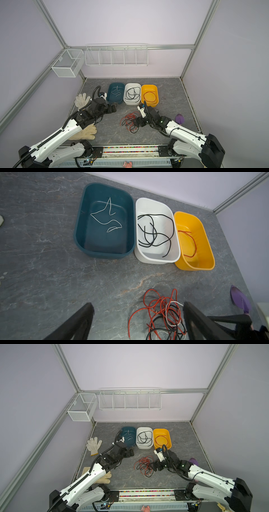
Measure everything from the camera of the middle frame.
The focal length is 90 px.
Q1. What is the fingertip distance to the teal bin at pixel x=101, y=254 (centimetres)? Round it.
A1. 18cm.

